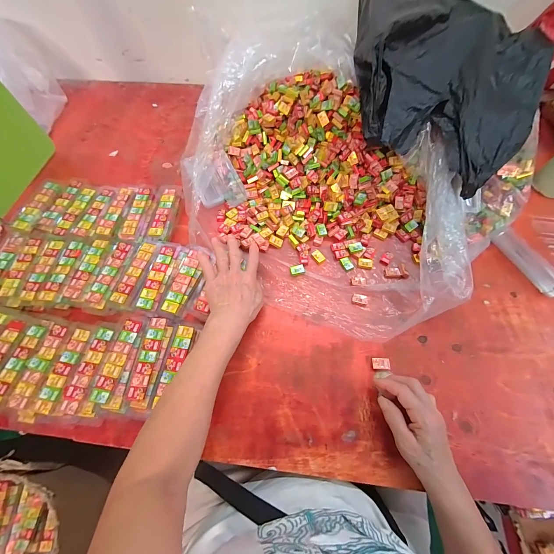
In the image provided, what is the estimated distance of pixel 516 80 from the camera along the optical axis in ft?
1.505

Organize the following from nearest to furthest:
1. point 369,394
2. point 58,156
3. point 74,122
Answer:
point 369,394 < point 58,156 < point 74,122

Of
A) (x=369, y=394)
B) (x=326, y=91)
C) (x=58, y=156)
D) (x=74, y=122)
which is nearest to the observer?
(x=369, y=394)

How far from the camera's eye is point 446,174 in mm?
436

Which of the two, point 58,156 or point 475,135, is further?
point 58,156

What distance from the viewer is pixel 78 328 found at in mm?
421

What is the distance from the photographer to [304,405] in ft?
1.277

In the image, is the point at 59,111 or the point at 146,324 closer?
the point at 146,324

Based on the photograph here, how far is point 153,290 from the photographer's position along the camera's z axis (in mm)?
445

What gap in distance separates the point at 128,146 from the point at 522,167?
88.4 cm

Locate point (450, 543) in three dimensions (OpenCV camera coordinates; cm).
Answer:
(19.8, 30.5, 30.0)

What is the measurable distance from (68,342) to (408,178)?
2.189 ft

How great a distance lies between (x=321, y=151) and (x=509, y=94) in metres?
0.325

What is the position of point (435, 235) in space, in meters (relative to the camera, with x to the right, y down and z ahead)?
(0.257, -0.068, 0.425)

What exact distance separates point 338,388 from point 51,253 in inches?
22.11

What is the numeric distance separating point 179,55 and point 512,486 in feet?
3.822

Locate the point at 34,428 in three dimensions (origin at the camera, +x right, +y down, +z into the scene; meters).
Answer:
(-0.355, 0.222, 0.383)

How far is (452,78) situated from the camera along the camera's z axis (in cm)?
47.4

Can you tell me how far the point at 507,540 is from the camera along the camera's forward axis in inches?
19.14

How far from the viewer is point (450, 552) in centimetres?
30.3

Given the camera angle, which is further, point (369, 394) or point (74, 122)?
point (74, 122)

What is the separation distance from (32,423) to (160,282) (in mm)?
262

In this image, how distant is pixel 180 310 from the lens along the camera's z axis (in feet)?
1.425
